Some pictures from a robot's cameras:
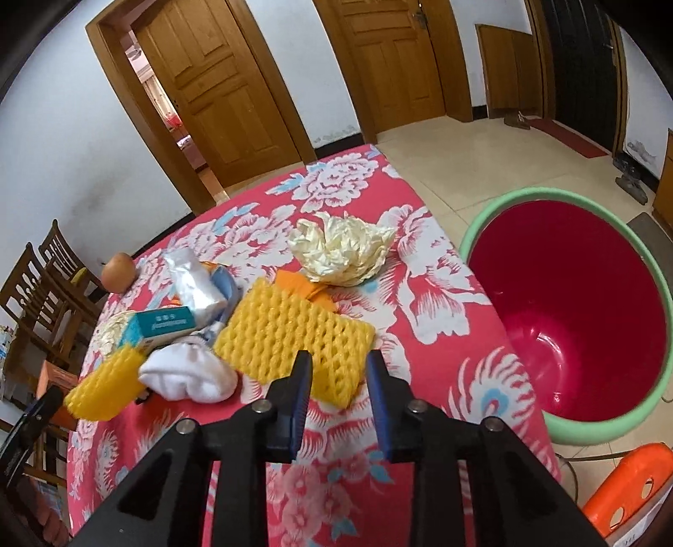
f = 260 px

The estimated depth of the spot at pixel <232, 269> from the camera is 24.8 centimetres.
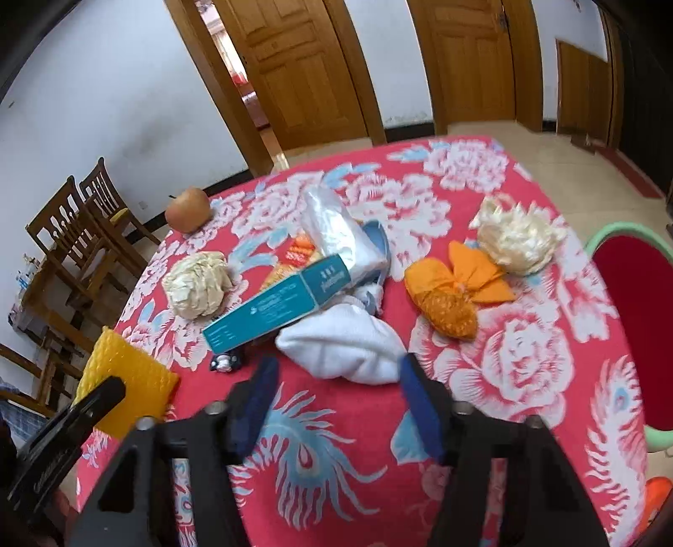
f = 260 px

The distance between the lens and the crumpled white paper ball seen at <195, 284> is 19.4 centimetres.
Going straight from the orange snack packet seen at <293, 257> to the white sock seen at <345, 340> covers 10.2 centimetres.
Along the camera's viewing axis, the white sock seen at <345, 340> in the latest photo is 11.3 centimetres out.
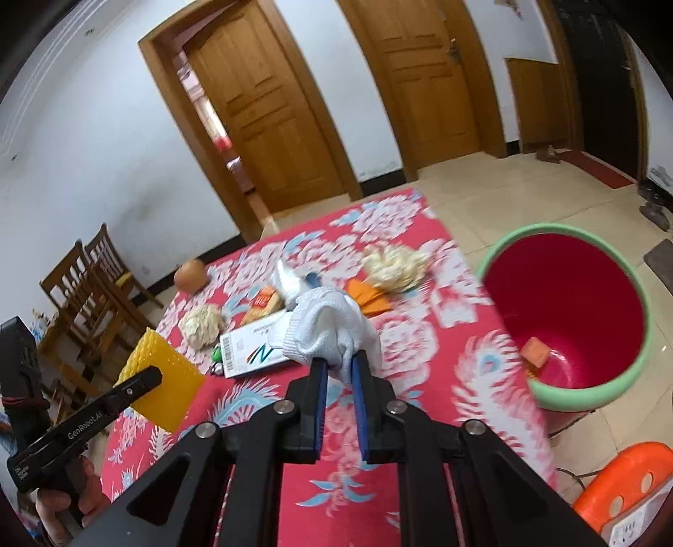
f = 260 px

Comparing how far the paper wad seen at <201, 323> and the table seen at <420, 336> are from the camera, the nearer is the table.
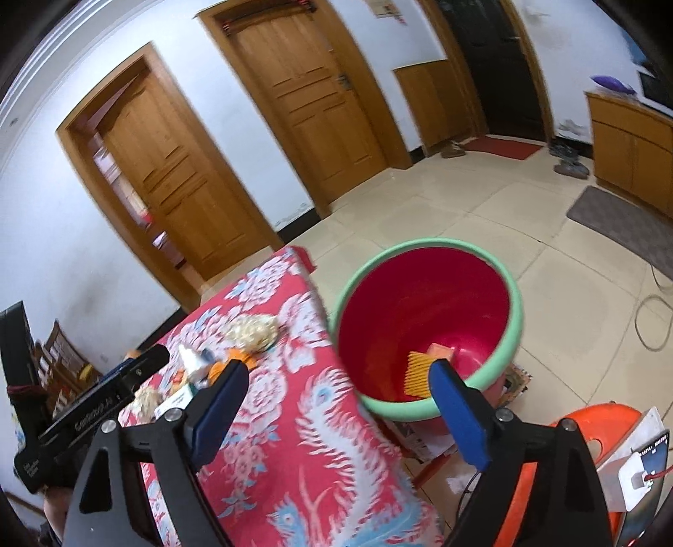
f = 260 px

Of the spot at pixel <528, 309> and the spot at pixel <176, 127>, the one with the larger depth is the spot at pixel <176, 127>.
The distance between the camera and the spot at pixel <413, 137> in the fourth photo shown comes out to 191.7 centimetres.
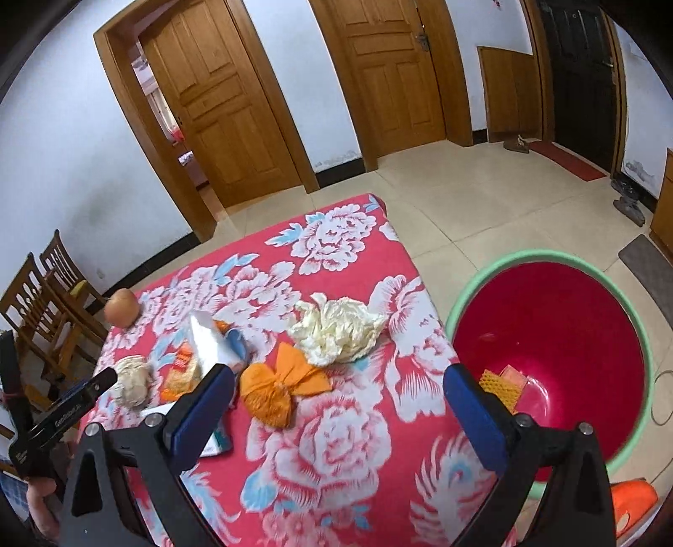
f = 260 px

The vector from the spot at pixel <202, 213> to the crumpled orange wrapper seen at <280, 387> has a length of 194.3 centimetres.
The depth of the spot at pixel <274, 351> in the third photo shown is 23.9 centimetres.
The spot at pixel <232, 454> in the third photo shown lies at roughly 6.2 centimetres from the camera.
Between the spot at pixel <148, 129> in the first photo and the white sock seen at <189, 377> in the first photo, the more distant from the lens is the spot at pixel <148, 129> in the first photo.
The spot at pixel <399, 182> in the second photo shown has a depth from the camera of 25.6 centimetres.
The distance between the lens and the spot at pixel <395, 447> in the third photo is 6.3 centimetres.
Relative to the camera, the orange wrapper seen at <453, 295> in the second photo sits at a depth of 13.6 centimetres.
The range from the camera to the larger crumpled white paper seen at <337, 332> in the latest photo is 18.1 centimetres.
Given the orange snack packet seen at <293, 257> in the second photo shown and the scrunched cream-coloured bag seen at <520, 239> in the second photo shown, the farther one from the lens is the orange snack packet.
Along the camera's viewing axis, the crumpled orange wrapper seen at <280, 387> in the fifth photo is 18.5 centimetres out.
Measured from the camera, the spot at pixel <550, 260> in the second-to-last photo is 78.0 centimetres away.
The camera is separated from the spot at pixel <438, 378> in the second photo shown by 13.3 centimetres.
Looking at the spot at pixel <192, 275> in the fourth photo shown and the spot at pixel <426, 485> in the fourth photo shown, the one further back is the spot at pixel <192, 275> in the fourth photo shown.
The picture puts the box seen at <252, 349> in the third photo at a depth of 24.6 centimetres.
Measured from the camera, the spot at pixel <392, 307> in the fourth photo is 41.2 centimetres away.
